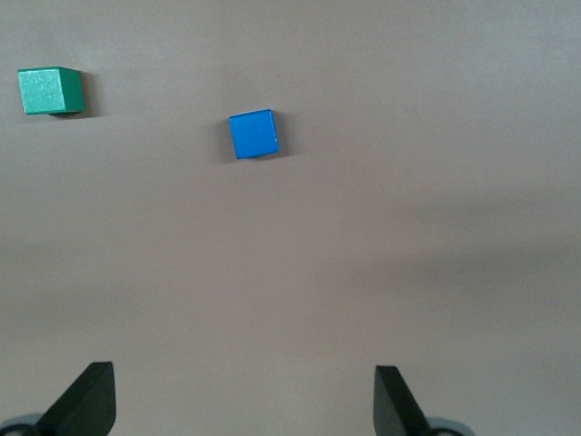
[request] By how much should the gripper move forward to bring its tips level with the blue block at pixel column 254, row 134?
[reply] approximately 0.359 metres
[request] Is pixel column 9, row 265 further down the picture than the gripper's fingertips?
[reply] no
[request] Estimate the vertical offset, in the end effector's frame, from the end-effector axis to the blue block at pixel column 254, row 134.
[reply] up 0.111 metres
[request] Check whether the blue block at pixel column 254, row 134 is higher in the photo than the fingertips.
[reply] yes
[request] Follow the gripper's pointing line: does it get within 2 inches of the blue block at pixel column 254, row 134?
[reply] no
